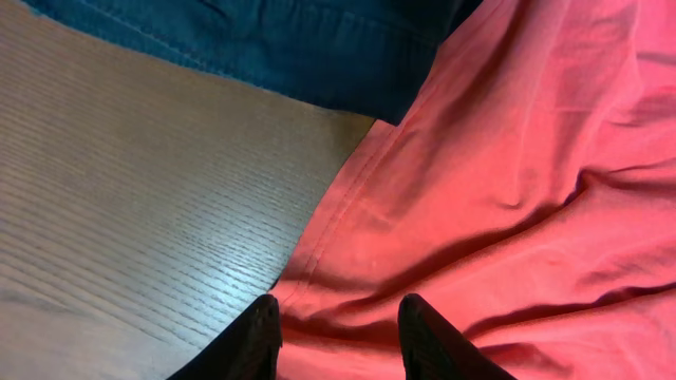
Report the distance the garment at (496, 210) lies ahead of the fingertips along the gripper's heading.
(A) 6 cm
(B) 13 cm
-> (B) 13 cm
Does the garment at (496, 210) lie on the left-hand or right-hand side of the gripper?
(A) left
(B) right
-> (B) right
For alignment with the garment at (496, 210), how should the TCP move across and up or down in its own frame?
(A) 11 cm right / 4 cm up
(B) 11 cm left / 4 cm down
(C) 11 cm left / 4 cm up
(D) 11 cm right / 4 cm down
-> (D) 11 cm right / 4 cm down
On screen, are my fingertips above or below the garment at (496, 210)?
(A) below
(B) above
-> (A) below
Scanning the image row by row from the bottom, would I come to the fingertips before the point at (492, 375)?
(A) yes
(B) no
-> (B) no
